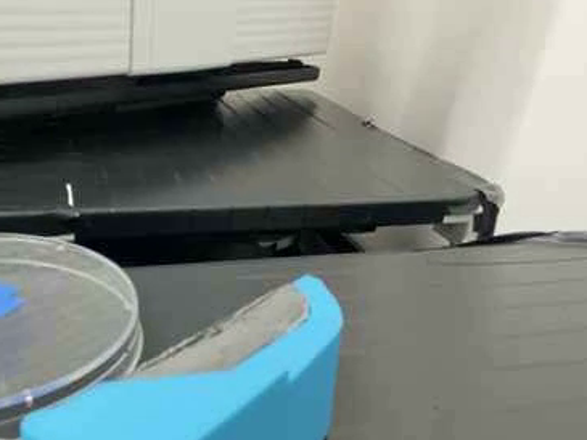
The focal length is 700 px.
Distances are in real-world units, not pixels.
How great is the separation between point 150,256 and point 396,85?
267 millimetres

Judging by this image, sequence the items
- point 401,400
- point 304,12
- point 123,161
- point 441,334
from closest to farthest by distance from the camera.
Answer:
point 401,400 → point 441,334 → point 123,161 → point 304,12

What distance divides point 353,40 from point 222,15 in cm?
15.2

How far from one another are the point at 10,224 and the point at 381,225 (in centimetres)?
16.5

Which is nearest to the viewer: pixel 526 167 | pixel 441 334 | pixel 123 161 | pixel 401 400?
pixel 401 400

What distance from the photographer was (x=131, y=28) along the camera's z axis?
14.51 inches

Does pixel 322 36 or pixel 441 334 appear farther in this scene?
pixel 322 36

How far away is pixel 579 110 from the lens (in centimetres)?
39.2

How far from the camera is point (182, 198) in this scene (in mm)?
307

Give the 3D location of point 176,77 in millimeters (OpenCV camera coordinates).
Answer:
(-71, -86, 418)

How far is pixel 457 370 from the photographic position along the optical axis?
182 mm

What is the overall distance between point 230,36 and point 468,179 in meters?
0.169

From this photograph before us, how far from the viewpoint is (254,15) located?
442 mm

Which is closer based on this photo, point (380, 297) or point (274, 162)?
point (380, 297)

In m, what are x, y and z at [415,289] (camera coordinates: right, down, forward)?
(0.037, 0.021, 0.220)

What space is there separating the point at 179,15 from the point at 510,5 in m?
0.189

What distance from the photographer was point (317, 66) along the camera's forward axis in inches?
21.07

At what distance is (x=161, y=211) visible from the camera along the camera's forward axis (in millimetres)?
293

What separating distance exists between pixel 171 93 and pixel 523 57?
0.202 metres

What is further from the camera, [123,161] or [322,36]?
[322,36]

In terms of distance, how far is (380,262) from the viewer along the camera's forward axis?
0.236 metres

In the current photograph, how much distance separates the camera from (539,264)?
0.824 ft

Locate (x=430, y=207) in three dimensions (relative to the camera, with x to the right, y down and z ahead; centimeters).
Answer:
(6.3, -0.6, 33.7)
